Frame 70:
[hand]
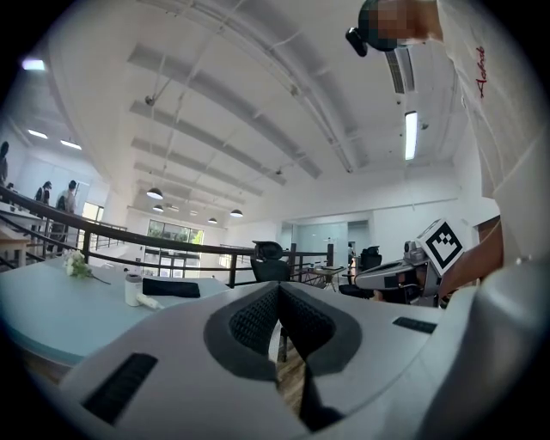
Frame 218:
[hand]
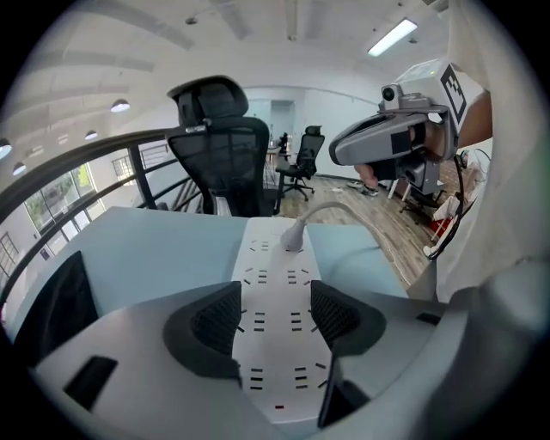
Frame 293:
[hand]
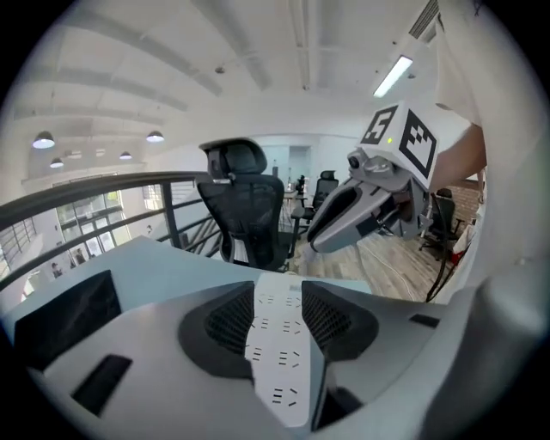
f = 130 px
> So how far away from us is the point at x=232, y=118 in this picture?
Depth: 10.4 feet.
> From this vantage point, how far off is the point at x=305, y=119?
Roughly 9.5 feet.
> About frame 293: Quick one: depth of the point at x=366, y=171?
I'd say 0.4 feet.
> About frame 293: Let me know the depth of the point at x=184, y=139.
Somewhere near 11.7 feet.
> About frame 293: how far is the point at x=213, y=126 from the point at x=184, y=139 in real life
Roughly 4.3 feet in a straight line.
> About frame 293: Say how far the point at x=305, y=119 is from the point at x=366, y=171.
Looks like 12.3 feet.
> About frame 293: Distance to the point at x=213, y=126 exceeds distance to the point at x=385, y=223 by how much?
About 10.5 feet.
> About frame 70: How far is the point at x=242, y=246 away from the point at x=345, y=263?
15.4 feet
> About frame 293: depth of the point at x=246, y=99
The point at x=246, y=99 sits about 9.7 feet away.
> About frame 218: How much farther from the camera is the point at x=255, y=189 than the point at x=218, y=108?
Estimated 1.0 feet.
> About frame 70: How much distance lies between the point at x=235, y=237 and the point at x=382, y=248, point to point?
~20.7 feet
